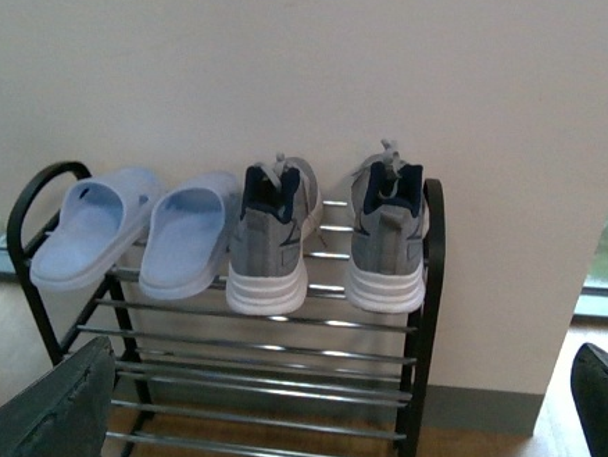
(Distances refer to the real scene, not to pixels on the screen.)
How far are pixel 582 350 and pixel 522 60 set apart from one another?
1.688 ft

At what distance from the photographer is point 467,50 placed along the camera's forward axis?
21.53 inches

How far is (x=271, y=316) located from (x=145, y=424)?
572 millimetres

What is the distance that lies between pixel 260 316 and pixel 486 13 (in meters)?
0.37

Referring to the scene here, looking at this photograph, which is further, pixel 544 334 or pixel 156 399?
pixel 156 399

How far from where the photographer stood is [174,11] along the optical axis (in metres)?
0.57

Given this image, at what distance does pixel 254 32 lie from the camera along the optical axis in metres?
0.57

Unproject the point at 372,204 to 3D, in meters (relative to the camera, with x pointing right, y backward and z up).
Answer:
(0.064, -0.520, 0.022)

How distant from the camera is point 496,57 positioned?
547 millimetres

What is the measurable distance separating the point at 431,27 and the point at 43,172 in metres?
0.43

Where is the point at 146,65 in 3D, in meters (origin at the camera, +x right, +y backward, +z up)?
(-0.174, -0.607, 0.179)

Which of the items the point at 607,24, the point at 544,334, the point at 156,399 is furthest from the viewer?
the point at 156,399

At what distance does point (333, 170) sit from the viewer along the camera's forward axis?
2.054 feet

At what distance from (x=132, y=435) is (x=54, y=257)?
532 mm

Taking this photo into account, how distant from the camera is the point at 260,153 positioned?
0.63 metres

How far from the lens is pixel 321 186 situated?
2.104ft

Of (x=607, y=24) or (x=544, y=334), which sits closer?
(x=607, y=24)

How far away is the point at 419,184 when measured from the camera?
20.84 inches

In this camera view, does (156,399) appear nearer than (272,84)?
No

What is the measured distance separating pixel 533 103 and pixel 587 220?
15.6 centimetres

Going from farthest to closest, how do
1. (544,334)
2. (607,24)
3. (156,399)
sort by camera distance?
1. (156,399)
2. (544,334)
3. (607,24)

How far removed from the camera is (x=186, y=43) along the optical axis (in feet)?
1.93

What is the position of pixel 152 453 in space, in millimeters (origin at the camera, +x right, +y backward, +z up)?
(-264, -951, -391)
